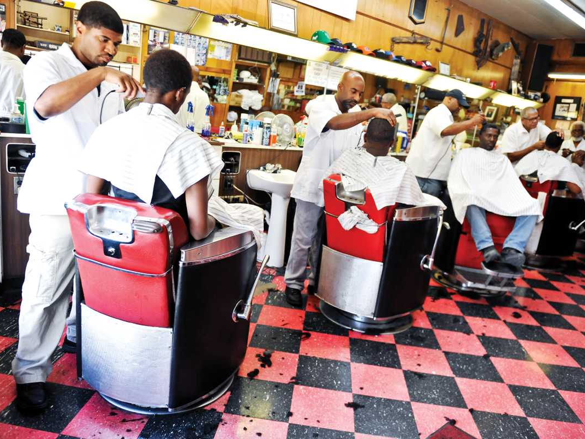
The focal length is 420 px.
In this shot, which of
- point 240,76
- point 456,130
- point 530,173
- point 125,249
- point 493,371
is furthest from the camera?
point 240,76

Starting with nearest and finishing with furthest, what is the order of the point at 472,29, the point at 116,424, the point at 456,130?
the point at 116,424 < the point at 456,130 < the point at 472,29

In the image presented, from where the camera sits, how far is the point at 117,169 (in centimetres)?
139

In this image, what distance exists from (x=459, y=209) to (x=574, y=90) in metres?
6.58

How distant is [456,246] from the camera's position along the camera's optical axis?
3321mm

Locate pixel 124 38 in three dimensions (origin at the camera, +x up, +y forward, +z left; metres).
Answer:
(1.91, 4.46, 1.78)

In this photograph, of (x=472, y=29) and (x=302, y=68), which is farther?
(x=472, y=29)

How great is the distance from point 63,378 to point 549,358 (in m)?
2.59

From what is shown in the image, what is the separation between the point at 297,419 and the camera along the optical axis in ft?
5.62

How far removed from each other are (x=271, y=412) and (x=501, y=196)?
8.18ft

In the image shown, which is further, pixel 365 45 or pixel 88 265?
pixel 365 45

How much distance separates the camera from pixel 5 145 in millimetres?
2261

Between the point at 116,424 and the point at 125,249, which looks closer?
the point at 125,249

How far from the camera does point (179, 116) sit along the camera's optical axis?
10.6 feet

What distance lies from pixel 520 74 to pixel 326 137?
7541mm

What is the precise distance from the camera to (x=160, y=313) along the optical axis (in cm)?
143

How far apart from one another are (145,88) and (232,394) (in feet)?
4.21

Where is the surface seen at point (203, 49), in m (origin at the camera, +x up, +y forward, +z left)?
(1.83, 4.54, 0.96)

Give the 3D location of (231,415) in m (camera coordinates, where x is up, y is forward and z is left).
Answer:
(-0.79, 1.69, 0.24)

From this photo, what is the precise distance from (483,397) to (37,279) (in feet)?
6.64

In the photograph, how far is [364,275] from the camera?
237 centimetres

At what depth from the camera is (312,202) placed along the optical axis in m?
2.63

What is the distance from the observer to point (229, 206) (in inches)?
70.1
